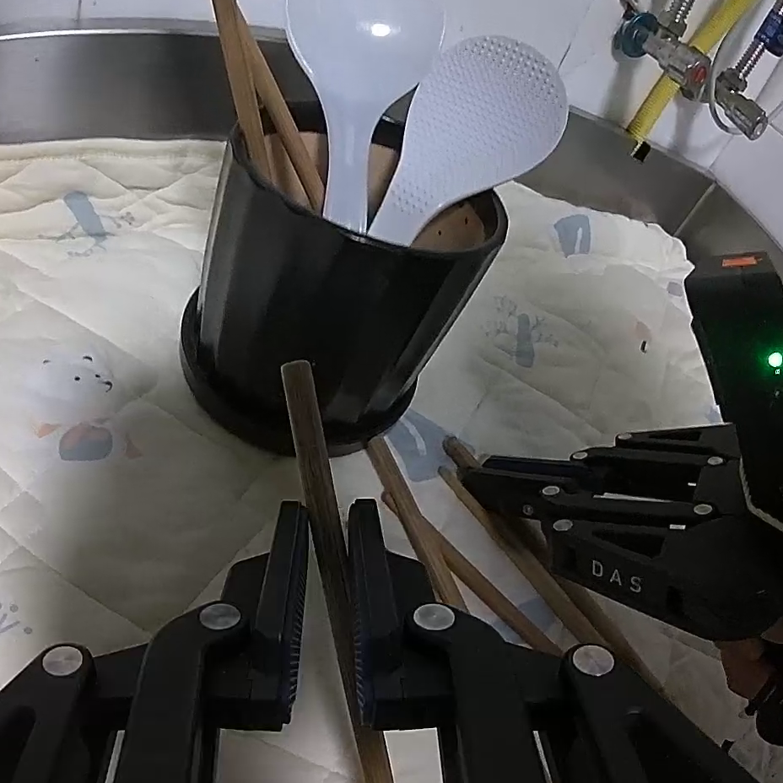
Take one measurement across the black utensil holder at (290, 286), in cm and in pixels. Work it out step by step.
True size ≈ 9.1 cm
Opposite edges: (202, 275), (443, 337)
Size in pixels = √((443 − 202)² + (337 − 275)²) = 249 px
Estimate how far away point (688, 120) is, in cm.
39.6
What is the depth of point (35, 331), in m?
0.212
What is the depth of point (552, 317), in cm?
33.5
